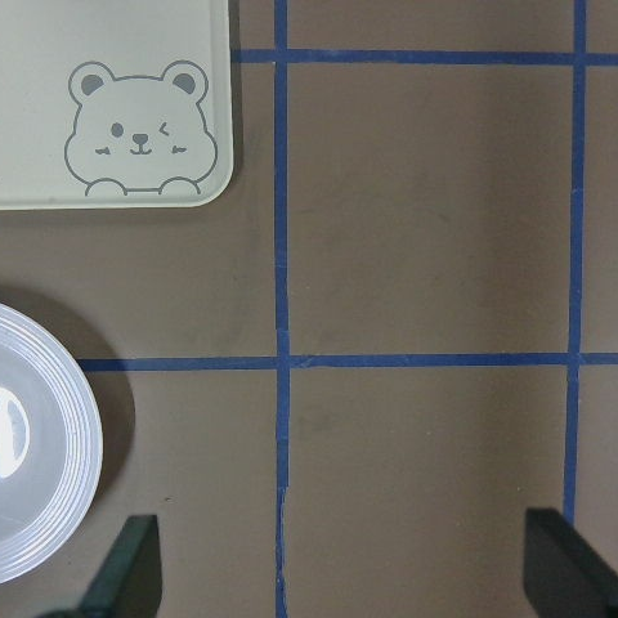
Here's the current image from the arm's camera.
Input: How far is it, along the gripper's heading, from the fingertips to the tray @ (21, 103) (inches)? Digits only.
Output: 12.4
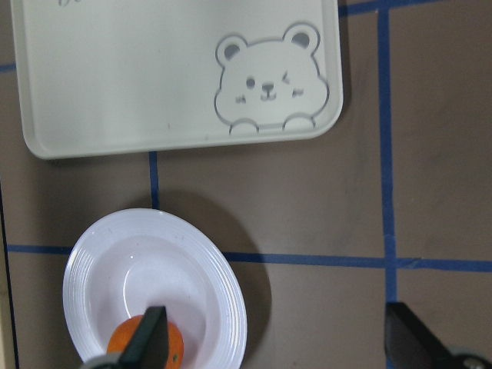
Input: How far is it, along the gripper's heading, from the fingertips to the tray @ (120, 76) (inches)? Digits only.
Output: 10.2
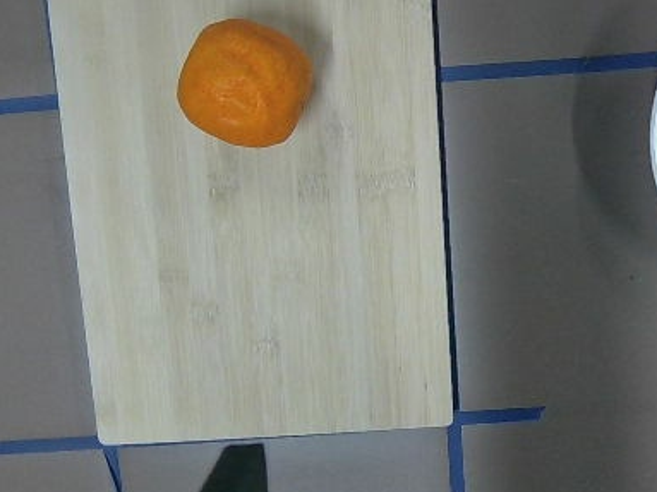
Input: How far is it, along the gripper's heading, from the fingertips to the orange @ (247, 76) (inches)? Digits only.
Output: 11.4
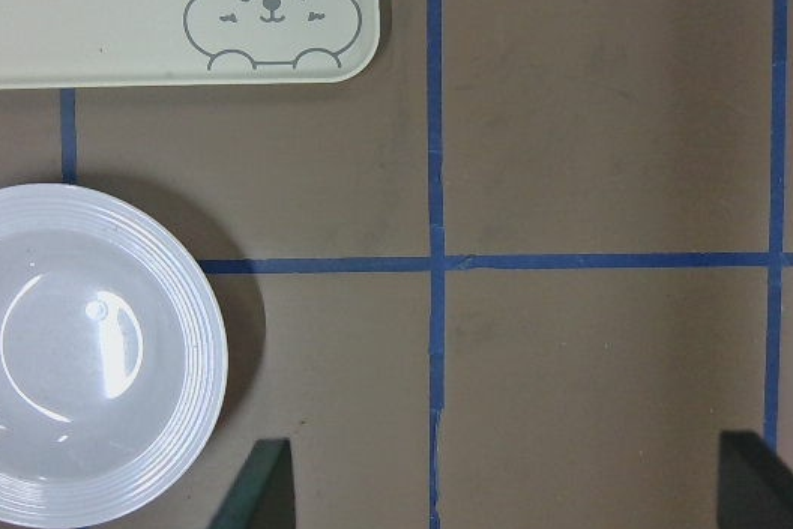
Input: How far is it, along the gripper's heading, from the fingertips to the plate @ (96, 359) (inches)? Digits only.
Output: 11.8
